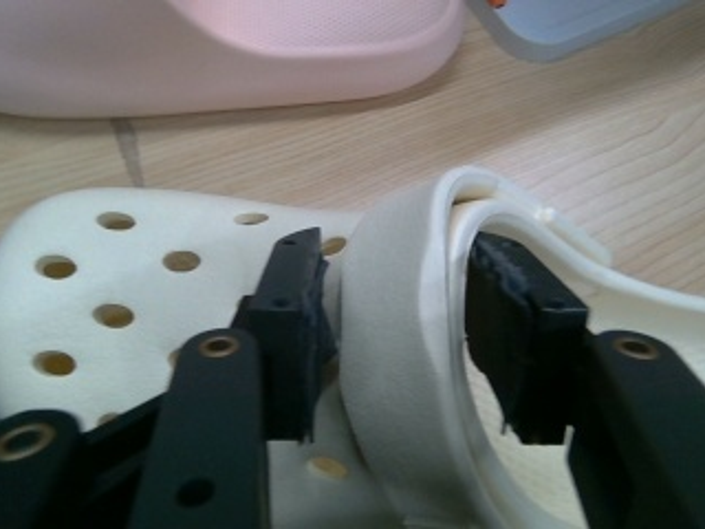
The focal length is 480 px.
Q: Is it pixel (534, 311) or pixel (679, 162) that's farther from the camera?
Options: pixel (534, 311) | pixel (679, 162)
A: pixel (679, 162)
Q: camera to pixel (454, 162) distance pls
Options: 21.5 centimetres | 46.0 centimetres
A: 21.5 centimetres
Q: Estimate the distance that separates pixel (534, 311) and pixel (56, 73).
Options: 19.6 centimetres | 38.7 centimetres | 10.0 centimetres
A: 19.6 centimetres
